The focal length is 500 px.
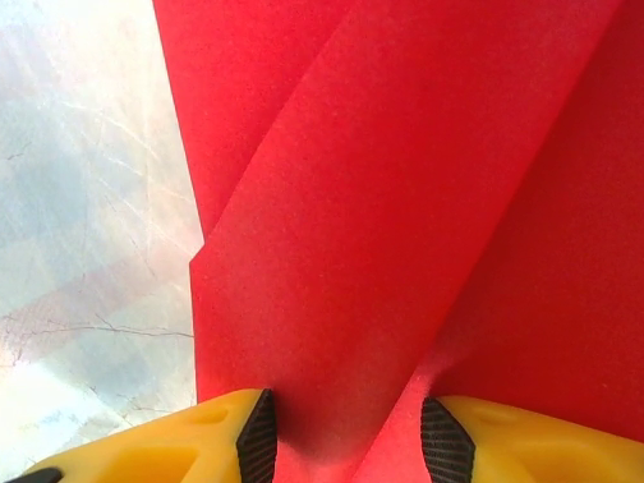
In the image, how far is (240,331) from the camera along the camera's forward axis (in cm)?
9.3

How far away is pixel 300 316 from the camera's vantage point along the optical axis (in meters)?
0.084

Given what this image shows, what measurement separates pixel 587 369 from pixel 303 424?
0.167ft

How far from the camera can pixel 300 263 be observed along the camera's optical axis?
0.080 m

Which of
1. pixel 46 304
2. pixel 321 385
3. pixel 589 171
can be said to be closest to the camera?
pixel 589 171

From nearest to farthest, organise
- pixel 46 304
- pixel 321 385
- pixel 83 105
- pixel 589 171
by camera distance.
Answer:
pixel 589 171 → pixel 321 385 → pixel 83 105 → pixel 46 304

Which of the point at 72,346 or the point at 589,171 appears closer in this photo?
the point at 589,171

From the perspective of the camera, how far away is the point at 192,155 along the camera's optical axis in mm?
96

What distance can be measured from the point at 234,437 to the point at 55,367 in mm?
139

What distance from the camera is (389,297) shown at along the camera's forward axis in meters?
0.075

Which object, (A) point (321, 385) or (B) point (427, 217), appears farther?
(A) point (321, 385)

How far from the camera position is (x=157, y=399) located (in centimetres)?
15.0

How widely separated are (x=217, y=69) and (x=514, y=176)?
1.99 inches

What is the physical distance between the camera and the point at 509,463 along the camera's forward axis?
6.3cm

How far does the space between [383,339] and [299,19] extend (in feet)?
0.163

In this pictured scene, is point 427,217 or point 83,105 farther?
point 83,105

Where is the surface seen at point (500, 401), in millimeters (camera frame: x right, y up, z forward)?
(28, -26, 79)

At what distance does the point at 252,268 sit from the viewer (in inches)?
3.39

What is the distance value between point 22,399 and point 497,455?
21.8 cm

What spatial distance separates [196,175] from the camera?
97 millimetres

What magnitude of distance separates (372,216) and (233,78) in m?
0.033

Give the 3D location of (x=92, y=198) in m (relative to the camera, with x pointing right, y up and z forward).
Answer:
(-0.056, 0.011, 0.125)

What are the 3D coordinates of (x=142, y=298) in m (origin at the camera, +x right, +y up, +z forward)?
(-0.046, -0.014, 0.131)
